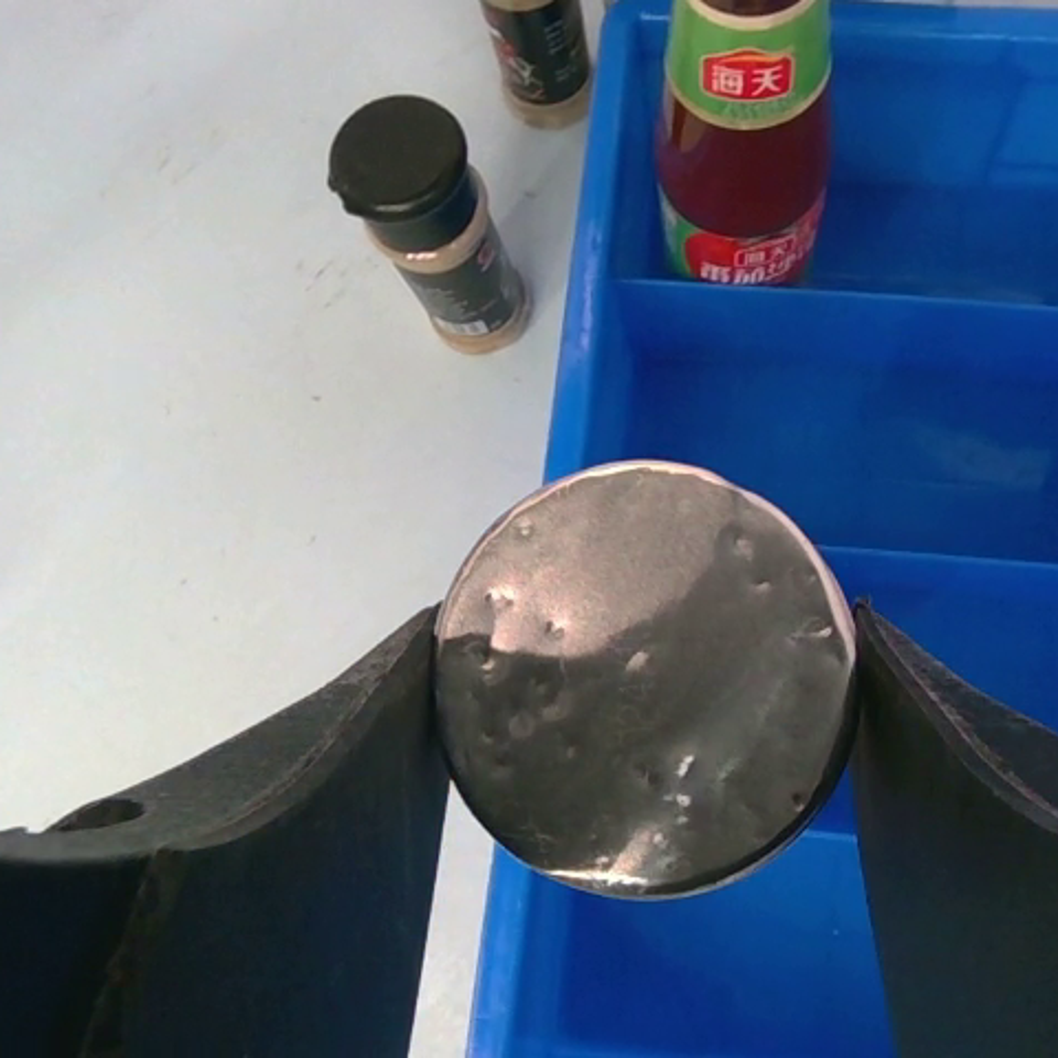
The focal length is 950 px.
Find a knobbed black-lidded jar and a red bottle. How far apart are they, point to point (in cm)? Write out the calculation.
Knobbed black-lidded jar: at (404, 181), depth ≈ 27.2 cm
Red bottle: at (741, 153), depth ≈ 24.9 cm
Difference across the image ≈ 9.5 cm
Depth difference = 27.2 - 24.9 = 2.3 cm
Total distance = √(difference across the image² + depth difference²) = √(9.5² + 2.3²) = 9.8 cm
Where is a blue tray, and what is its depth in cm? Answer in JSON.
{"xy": [981, 402], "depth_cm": 34.9}
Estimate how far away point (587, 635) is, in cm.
12.5
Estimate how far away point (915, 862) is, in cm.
10.8
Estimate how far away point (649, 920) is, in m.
0.318
